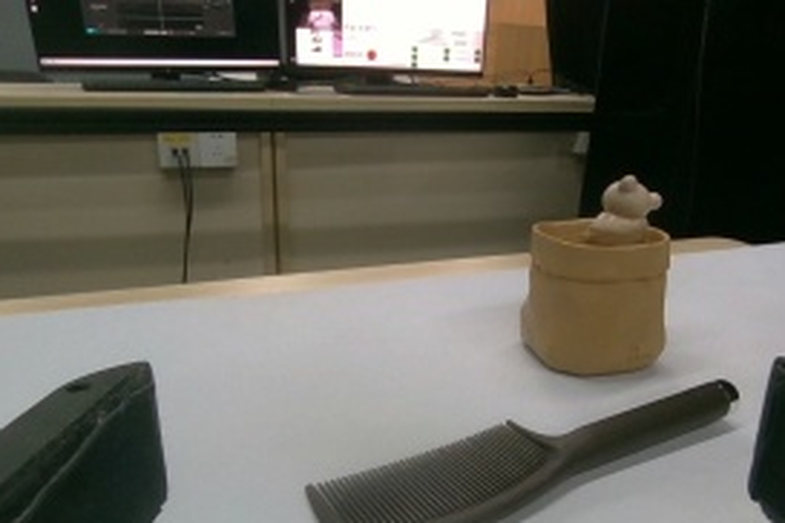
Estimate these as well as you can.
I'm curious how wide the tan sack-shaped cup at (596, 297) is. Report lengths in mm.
Approx. 73 mm.
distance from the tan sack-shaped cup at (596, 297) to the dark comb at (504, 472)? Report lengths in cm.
Approx. 12.6 cm.
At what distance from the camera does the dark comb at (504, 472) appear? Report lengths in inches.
Approx. 10.2 in.
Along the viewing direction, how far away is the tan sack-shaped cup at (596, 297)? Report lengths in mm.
Approx. 334 mm.
